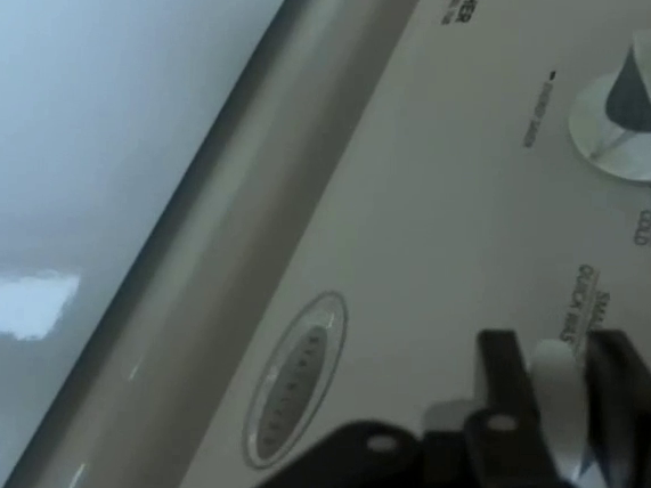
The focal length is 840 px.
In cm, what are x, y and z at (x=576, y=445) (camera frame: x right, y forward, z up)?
(4.8, 15.3, -3.8)

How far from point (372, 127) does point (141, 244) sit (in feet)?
0.243

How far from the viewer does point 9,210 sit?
0.205m

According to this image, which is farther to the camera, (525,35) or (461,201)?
(525,35)

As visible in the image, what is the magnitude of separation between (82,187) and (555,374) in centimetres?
12.7

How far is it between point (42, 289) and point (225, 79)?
0.274ft

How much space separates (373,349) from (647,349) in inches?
2.53

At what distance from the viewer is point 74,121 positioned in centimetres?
21.9

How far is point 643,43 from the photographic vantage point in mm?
203

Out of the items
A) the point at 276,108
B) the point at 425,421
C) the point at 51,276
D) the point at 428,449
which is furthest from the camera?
the point at 276,108

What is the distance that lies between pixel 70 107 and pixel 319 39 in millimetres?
90

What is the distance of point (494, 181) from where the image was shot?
8.74 inches

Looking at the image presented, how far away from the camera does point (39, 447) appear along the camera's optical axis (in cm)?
20.6

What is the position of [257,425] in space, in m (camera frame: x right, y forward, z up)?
(-0.016, 0.199, -0.043)

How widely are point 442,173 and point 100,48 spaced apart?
0.095 m

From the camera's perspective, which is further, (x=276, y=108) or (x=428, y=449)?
(x=276, y=108)

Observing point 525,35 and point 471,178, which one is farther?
point 525,35

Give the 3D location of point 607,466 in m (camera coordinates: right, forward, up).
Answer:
(0.052, 0.149, -0.041)

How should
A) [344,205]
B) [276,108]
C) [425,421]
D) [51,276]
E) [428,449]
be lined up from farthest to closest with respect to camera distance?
[276,108] → [344,205] → [51,276] → [425,421] → [428,449]

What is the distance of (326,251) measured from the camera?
8.83 inches

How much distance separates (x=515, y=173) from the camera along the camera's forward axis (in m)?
0.222

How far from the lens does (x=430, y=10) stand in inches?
10.66

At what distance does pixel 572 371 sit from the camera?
0.163m
